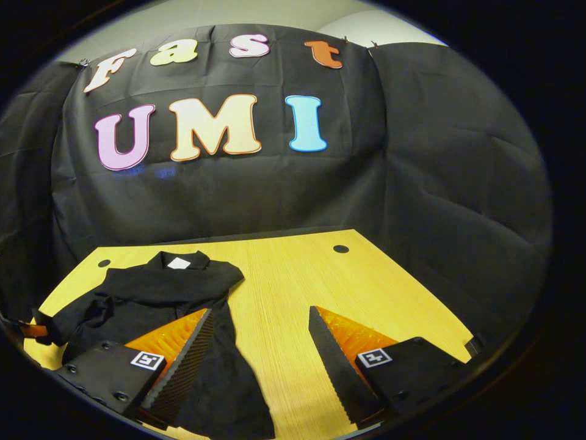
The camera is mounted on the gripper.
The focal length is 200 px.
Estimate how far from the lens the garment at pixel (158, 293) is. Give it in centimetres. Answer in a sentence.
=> Judging by eye, the garment at pixel (158, 293) is 33.8 cm from the camera.
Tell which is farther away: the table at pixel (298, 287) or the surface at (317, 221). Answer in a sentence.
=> Between the table at pixel (298, 287) and the surface at (317, 221), the one lying at greater depth is the surface at (317, 221).
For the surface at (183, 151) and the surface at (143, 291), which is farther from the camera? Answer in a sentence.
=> Comparing the surface at (143, 291) and the surface at (183, 151), the more distant object is the surface at (183, 151).
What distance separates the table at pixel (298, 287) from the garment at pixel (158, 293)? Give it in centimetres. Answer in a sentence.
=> The distance of the table at pixel (298, 287) from the garment at pixel (158, 293) is about 32.2 cm.
